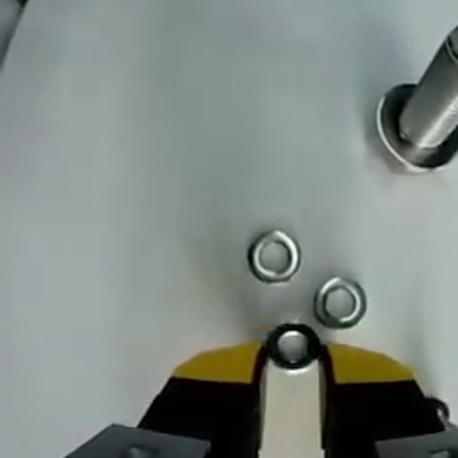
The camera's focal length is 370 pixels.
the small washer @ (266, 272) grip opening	1.9 cm
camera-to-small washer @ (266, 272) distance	13.0 cm
